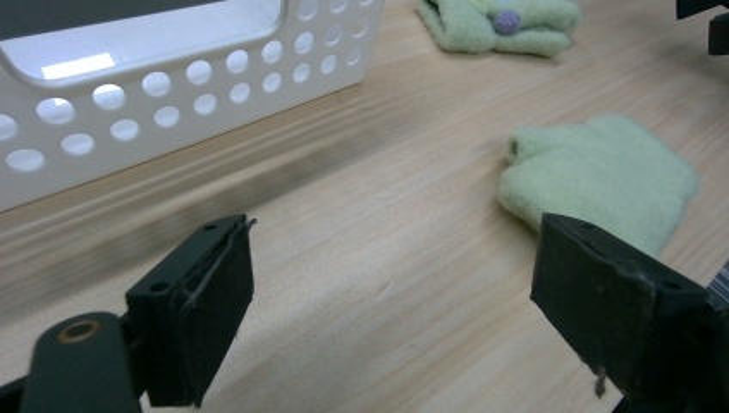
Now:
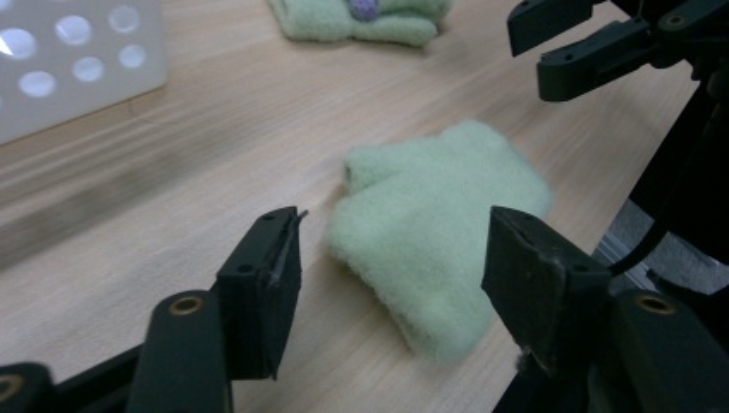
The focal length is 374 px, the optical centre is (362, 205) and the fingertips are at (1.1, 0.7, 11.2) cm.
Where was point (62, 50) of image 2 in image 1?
[293, 57]
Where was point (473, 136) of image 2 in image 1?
[616, 125]
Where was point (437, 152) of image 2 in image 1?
[587, 134]
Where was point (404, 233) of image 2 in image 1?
[573, 189]
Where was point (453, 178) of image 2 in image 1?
[605, 154]
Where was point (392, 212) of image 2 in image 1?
[561, 173]
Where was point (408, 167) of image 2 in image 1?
[564, 144]
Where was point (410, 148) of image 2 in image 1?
[562, 131]
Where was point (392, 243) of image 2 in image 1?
[565, 195]
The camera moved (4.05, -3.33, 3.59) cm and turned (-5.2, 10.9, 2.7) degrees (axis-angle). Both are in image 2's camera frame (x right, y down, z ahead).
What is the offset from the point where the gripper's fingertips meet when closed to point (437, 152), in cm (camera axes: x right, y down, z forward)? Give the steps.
Same point in image 1: (587, 134)
Lens distortion: small
Corrected for the turn = (587, 134) rotated by (5.2, -10.9, -2.7) degrees = (499, 98)
Shift in x = 499 - 437 = 62 px
Pixels from centre = 499 - 362 = 137 px
Depth = (focal length × move right - pixels from centre × move ahead) / shift = (374 × 4.05 - 137 × 3.59) / 62 = (1514.7 - 491.83) / 62 = 1022.87 / 62 = 16.5 cm
Right of the camera = (x - centre x) × depth / focal length = (437 - 362) × 16.5 / 374 = 3.3 cm
Down from the camera = (y - centre y) × depth / focal length = (152 - 205) × 16.5 / 374 = -2.3 cm
Offset = (right, down, depth) - fingertips = (3.3, -2.3, 16.5) - (1.1, 0.7, 11.2) = (2.2, -3.0, 5.3) cm
Between the fingers? no
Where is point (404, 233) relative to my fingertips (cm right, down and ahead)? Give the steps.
Same point in image 1: (573, 189)
Lens distortion: small
Corrected for the turn = (573, 189) rotated by (5.2, -10.9, -2.7) degrees = (487, 150)
Shift in x = 487 - 404 = 83 px
Pixels from centre = 487 - 362 = 125 px
Depth = (focal length × move right - pixels from centre × move ahead) / shift = (374 × 4.05 - 125 × 3.59) / 83 = (1514.7 - 448.75) / 83 = 1065.95 / 83 = 12.8 cm
Right of the camera = (x - centre x) × depth / focal length = (404 - 362) × 12.8 / 374 = 1.4 cm
Down from the camera = (y - centre y) × depth / focal length = (233 - 205) × 12.8 / 374 = 1.0 cm
Offset = (right, down, depth) - fingertips = (1.4, 1.0, 12.8) - (1.1, 0.7, 11.2) = (0.3, 0.3, 1.6) cm
Between the fingers? maybe
